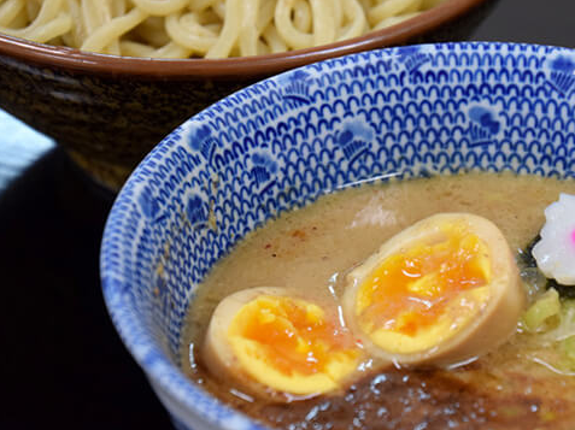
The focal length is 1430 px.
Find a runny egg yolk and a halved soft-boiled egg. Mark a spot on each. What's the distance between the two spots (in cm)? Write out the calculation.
Runny egg yolk: pixel (291, 345), depth ≈ 36.5 cm
Halved soft-boiled egg: pixel (436, 293), depth ≈ 37.4 cm
Gap across the image ≈ 4.0 cm
Depth gap = 37.4 - 36.5 = 0.9 cm
Distance = √(gap across the image² + depth gap²) = √(4.0² + 0.9²) = 4.1 cm
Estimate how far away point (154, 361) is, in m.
0.316
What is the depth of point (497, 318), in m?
0.365
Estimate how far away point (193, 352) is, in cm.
37.2
